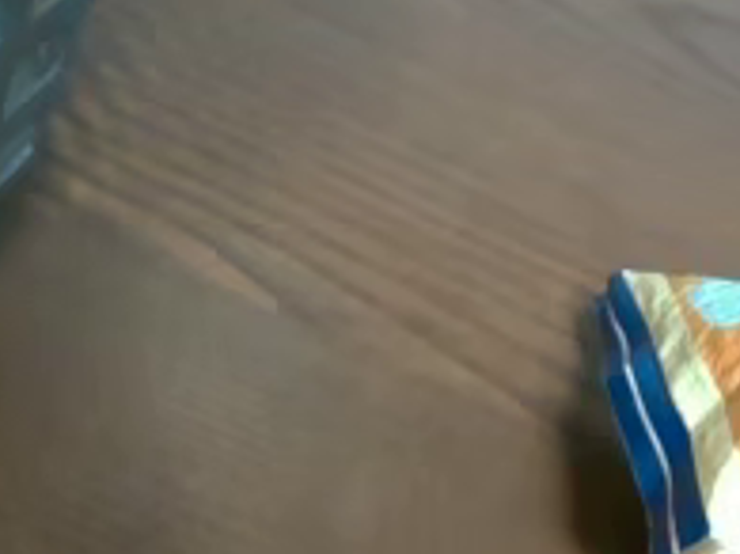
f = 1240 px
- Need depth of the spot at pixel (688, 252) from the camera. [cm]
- 40.0 centimetres
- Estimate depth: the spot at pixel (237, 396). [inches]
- 11.5 inches
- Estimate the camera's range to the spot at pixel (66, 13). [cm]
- 24.4 centimetres
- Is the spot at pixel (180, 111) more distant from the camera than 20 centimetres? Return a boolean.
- true
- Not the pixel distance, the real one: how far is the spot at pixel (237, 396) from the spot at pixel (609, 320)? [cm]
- 10.4 centimetres
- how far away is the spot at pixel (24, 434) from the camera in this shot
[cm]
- 26.2 centimetres
